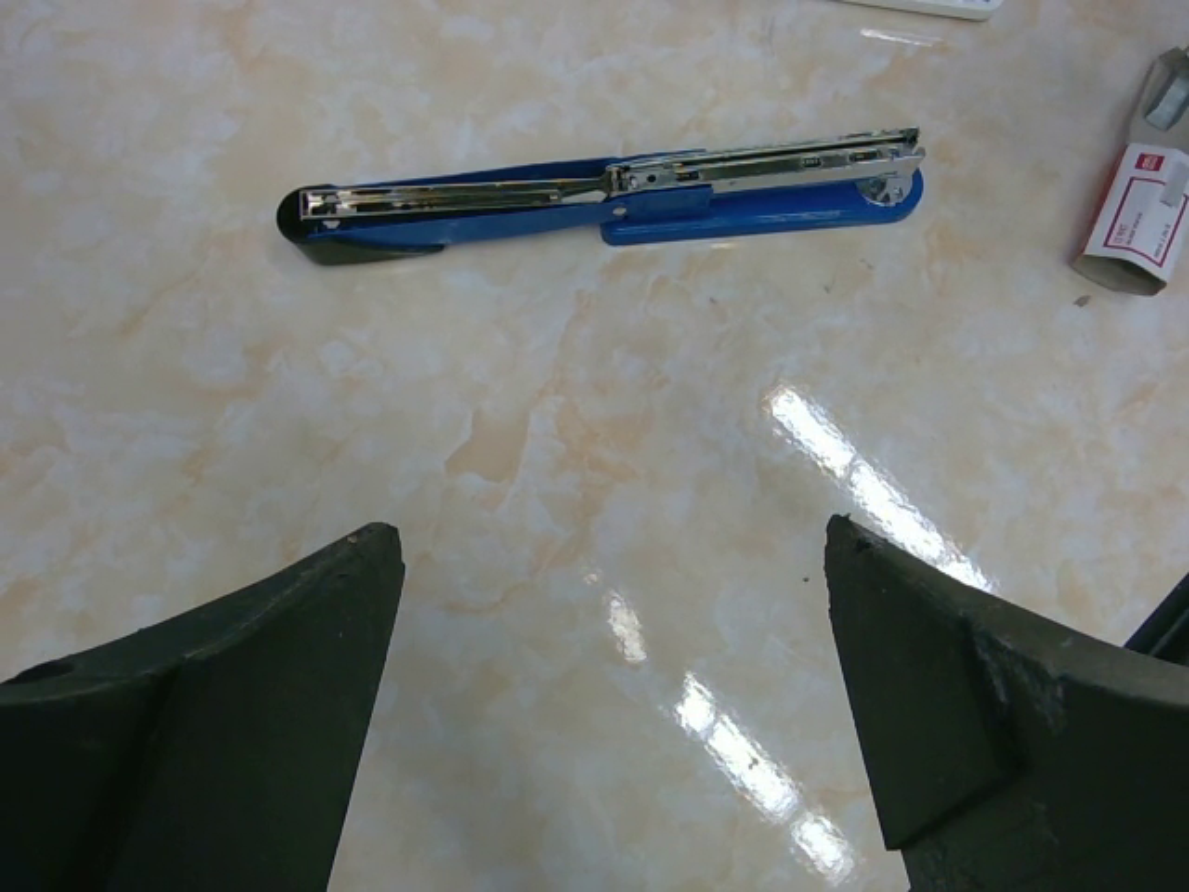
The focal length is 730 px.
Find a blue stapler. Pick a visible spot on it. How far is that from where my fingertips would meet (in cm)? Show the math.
Where the fingertips would meet: at (608, 540), depth ≈ 14.9 cm
Blue stapler: at (848, 181), depth ≈ 32.5 cm
Ahead = object depth − fingertip depth = 32.5 − 14.9 = 17.6 cm
Right of the fingertips ≈ 10.9 cm
Down from the fingertips ≈ -13.9 cm
Straight-line distance = √(ahead² + right² + down²) = √(17.6² + 10.9² + (-13.9)²) = 24.9 cm
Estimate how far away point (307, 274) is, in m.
0.33
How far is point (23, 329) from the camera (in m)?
0.32
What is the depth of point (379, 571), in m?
0.14
